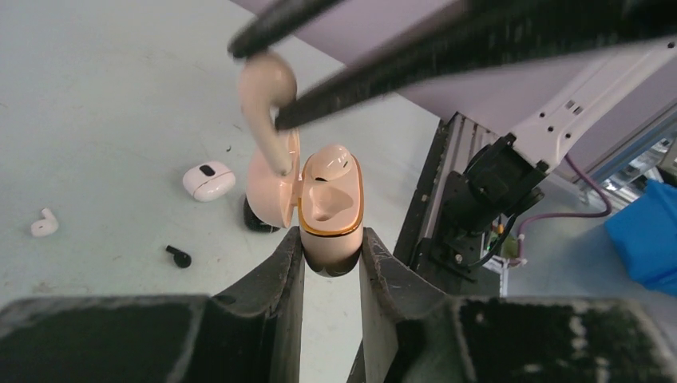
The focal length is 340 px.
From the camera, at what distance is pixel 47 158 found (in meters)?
0.353

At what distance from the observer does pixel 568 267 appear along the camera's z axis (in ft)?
1.752

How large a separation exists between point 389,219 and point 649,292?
1.560ft

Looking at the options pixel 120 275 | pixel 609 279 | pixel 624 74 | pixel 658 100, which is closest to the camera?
pixel 120 275

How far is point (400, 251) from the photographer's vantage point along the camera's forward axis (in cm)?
44.7

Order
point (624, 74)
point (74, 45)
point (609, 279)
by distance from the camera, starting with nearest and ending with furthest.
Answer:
point (624, 74)
point (74, 45)
point (609, 279)

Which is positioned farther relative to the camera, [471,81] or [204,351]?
[471,81]

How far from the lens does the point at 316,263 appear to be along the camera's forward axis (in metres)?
0.117

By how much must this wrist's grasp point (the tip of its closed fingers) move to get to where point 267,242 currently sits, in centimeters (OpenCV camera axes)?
(-7.9, 3.8, 23.3)

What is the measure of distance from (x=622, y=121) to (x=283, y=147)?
765mm

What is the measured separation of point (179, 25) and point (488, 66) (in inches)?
26.12

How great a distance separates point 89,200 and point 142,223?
56 mm

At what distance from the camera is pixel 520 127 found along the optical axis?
0.387 metres

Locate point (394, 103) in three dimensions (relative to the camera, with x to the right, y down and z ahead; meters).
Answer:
(0.106, -0.175, 0.675)

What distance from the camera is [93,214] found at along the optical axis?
0.333 m

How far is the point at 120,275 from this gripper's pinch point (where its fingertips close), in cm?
25.9

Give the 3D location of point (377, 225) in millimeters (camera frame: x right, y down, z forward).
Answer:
(48, 44, 456)

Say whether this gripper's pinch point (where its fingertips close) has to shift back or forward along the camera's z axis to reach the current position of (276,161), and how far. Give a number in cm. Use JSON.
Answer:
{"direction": "back", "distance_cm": 4.9}

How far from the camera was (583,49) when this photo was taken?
0.208 ft

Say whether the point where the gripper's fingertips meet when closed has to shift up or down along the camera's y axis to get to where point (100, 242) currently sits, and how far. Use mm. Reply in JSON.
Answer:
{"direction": "down", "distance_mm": 29}

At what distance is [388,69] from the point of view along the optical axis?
0.074 metres

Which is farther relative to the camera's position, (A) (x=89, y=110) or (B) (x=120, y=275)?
(A) (x=89, y=110)

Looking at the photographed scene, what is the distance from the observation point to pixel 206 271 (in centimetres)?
33.7

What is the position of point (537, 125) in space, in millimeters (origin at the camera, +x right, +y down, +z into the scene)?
(217, -74, 376)

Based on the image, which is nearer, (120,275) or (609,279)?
(120,275)

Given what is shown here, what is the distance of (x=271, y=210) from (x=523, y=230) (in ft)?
1.798

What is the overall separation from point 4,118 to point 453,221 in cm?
54.7
